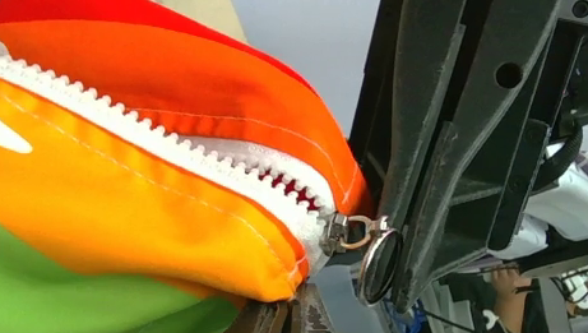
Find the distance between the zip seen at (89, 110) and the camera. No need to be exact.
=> about 5 inches
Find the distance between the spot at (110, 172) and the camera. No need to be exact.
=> about 5 inches
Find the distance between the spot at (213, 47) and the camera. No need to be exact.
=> about 6 inches
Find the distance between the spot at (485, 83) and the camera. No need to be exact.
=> about 7 inches
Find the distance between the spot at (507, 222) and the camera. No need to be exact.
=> about 8 inches
